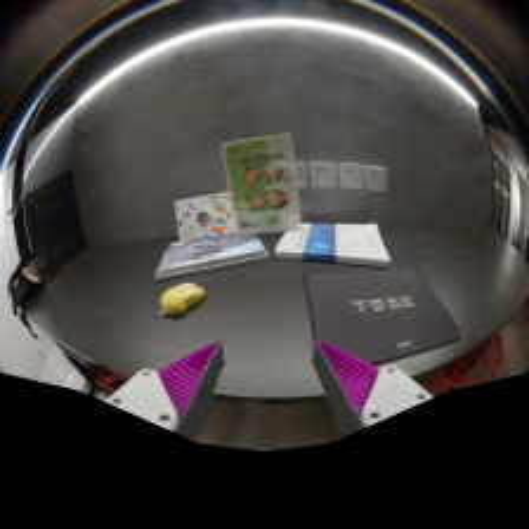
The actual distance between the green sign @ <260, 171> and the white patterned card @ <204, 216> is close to 0.257 metres.
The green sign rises 0.309 metres from the tabletop.
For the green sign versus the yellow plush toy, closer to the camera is the yellow plush toy.
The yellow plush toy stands 0.035 metres high.
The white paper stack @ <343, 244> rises 0.033 metres from the tabletop.
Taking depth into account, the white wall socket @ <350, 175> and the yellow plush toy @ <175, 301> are 0.661 metres apart.
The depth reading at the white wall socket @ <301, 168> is 0.641 metres.
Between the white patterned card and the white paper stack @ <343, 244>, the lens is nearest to the white paper stack.
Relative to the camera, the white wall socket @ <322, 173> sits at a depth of 0.641 metres.
